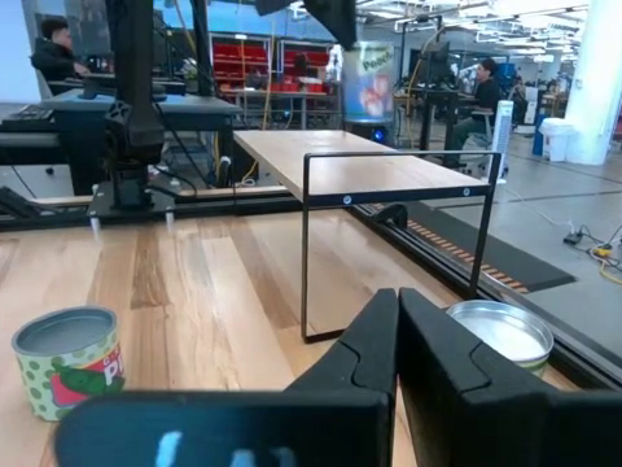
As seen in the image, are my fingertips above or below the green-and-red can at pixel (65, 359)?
Above.
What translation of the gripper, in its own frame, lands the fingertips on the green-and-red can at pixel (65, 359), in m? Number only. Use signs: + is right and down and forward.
-0.203, 0.117, 0.135
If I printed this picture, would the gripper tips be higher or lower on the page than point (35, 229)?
Lower.
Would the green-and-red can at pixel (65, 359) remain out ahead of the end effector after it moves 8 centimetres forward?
Yes.
